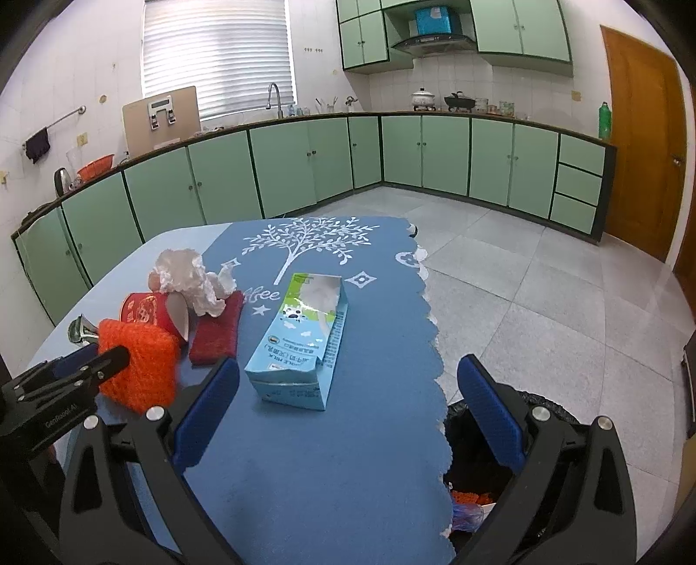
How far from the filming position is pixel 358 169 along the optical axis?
2.262 metres

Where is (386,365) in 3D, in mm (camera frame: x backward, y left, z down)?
(-191, -27, 60)

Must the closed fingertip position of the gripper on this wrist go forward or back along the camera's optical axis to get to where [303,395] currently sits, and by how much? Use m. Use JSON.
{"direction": "forward", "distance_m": 0.028}

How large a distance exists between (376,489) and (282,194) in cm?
195.4

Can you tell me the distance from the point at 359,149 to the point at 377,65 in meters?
1.052

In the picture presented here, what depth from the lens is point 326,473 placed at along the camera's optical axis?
0.416 feet

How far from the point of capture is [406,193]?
227.5 centimetres

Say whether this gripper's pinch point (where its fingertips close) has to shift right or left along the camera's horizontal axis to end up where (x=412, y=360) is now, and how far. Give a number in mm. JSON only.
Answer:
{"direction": "right", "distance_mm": 46}

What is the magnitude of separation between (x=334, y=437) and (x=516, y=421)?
0.117 meters

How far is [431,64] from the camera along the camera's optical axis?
1.905 m

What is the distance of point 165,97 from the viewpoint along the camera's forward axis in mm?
1090

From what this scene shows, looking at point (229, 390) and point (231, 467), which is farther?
point (231, 467)

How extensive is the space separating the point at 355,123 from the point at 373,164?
18.28 inches

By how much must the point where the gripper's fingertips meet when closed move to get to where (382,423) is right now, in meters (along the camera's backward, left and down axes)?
(-0.024, -0.020, 0.052)

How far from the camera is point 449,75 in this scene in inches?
73.14

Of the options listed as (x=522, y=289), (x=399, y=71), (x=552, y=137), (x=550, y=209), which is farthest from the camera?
(x=399, y=71)

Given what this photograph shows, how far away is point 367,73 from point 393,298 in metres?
3.223

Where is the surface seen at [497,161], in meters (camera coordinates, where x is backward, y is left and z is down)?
(-1.627, -1.116, -0.930)

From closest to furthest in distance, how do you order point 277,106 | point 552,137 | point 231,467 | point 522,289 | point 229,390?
point 229,390 → point 231,467 → point 522,289 → point 552,137 → point 277,106

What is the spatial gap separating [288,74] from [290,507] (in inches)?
109.94

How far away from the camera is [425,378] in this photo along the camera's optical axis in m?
0.178

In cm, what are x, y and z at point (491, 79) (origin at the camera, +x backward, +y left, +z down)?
(-160.8, -127.8, -184.9)

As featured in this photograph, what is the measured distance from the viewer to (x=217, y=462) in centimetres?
12.8

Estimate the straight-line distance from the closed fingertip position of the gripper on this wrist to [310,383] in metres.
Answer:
0.042

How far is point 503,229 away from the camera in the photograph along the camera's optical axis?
1.546 meters

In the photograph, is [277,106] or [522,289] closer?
[522,289]

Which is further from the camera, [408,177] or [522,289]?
[408,177]
